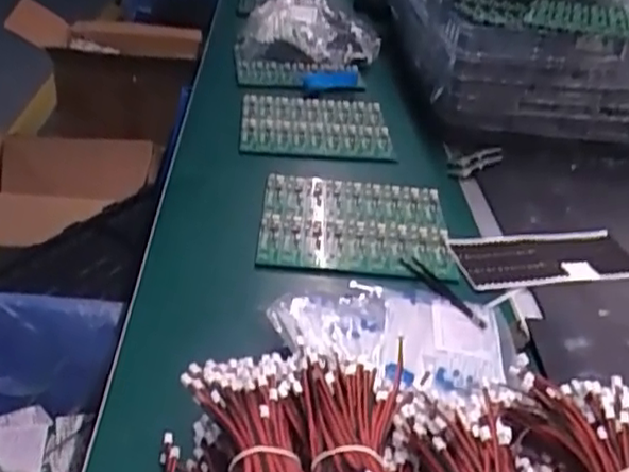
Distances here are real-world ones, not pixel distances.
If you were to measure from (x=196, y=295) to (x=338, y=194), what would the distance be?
0.21 m

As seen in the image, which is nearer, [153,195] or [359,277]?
[359,277]

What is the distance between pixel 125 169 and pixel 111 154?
5.3 cm

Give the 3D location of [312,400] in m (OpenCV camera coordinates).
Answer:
(-0.001, 0.102, 0.439)

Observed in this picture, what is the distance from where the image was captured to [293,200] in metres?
0.78

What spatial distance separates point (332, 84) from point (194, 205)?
0.36m

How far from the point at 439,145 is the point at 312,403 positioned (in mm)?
617

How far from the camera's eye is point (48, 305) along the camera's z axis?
0.83 meters

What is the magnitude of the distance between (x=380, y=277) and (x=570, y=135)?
1.342 feet

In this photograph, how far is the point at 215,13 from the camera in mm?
1686

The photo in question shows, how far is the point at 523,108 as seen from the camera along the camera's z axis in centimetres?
91.3

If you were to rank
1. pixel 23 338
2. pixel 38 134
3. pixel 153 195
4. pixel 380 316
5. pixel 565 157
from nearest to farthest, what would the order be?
pixel 380 316 → pixel 23 338 → pixel 565 157 → pixel 153 195 → pixel 38 134

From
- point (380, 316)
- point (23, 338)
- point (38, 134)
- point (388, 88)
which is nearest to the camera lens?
point (380, 316)

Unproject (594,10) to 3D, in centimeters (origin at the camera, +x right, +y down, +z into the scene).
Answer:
(36.9, -29.8, 93.3)

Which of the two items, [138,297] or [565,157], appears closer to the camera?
[138,297]

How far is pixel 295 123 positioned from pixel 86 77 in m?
0.90

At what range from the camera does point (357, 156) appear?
88.7 centimetres

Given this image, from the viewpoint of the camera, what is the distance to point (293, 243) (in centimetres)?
71.9

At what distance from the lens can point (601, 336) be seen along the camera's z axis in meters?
0.64

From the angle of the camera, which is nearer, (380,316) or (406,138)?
(380,316)

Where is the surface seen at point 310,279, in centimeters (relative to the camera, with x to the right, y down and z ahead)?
(-0.3, 4.1, 67.4)

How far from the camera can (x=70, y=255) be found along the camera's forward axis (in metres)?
1.27

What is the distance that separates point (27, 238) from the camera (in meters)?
1.50
